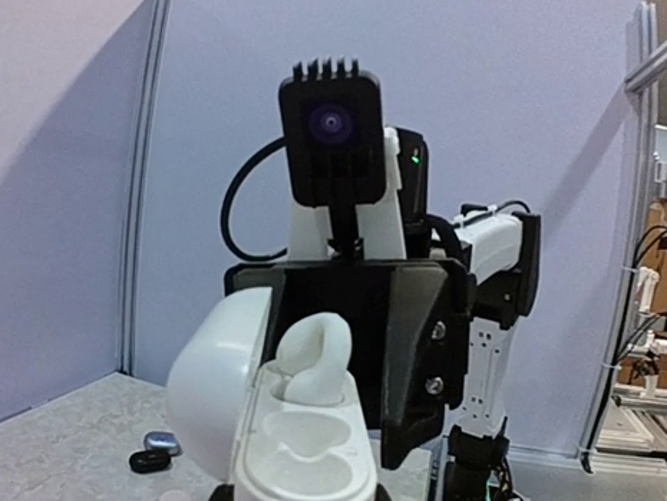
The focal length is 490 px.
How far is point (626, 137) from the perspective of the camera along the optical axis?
79.0 centimetres

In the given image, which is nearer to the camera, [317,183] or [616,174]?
[317,183]

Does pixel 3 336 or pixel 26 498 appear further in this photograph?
pixel 3 336

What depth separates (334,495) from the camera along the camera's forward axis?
0.223 ft

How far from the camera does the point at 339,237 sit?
20.4 cm

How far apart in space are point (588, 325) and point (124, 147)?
1.01m

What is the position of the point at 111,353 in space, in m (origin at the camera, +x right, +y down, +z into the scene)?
(-0.505, 0.237, 1.019)

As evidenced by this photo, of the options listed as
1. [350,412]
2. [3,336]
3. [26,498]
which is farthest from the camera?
[3,336]

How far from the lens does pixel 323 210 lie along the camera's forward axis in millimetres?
202

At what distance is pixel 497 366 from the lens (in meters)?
0.57

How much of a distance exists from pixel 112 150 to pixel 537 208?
855mm

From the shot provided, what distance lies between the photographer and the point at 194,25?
98.0cm

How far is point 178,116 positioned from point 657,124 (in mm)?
999

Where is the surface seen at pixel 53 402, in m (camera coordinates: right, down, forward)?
(-0.528, 0.291, 0.793)

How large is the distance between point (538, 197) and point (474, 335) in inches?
15.49

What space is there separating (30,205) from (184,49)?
489mm

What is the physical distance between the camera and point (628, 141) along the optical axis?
789 millimetres

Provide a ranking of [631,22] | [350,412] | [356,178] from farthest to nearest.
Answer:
[631,22] > [356,178] > [350,412]

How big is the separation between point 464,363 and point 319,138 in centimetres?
11.3

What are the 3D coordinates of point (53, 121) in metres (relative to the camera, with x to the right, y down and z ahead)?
(-0.501, -0.236, 0.761)

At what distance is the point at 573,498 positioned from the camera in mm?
690

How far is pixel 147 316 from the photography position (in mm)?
1057

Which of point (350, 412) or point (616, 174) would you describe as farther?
point (616, 174)
